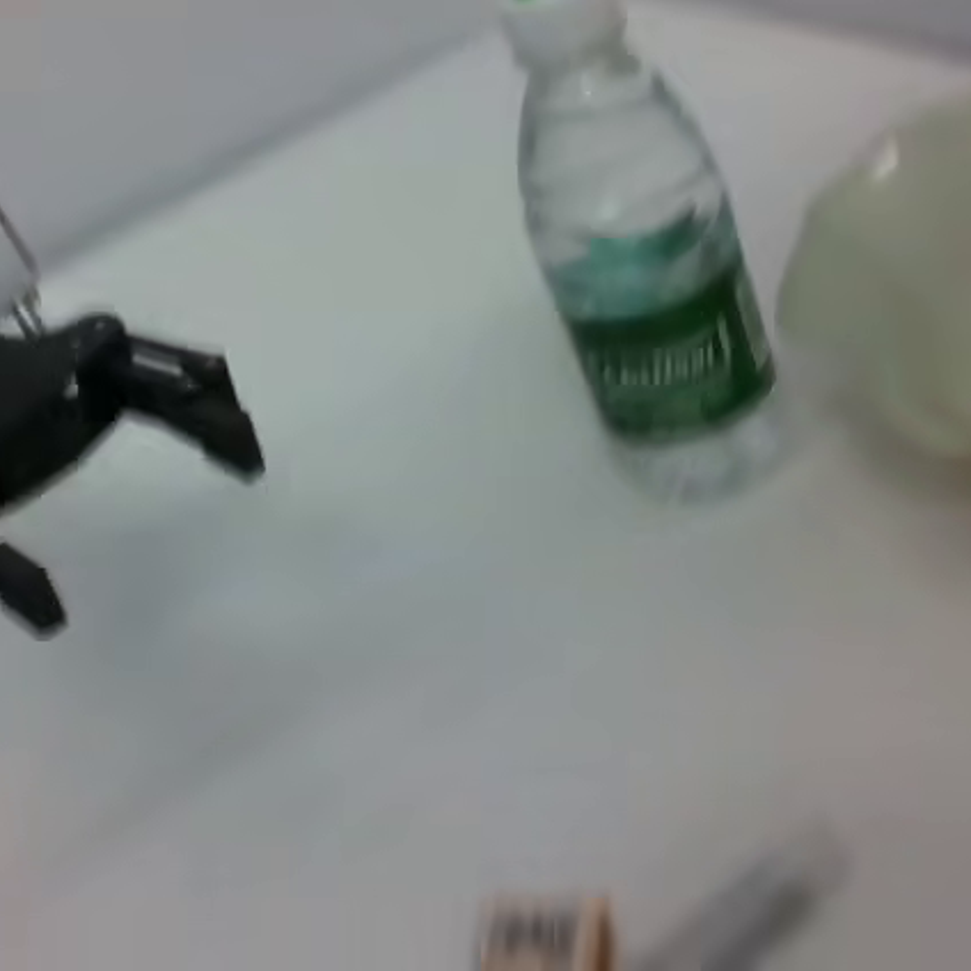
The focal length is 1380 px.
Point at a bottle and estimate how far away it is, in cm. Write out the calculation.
Position in the image: (633, 227)
Edges: (544, 267), (727, 196)
Apparent size = √((727 - 544)² + (267 - 196)²) = 196 px
Physical size ≈ 5.7 cm
Depth = focal length · physical size / apparent size = 1380 · 5.7 / 196 = 40.1 cm
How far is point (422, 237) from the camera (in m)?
0.689
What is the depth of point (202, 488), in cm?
57.9
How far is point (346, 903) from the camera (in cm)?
38.3
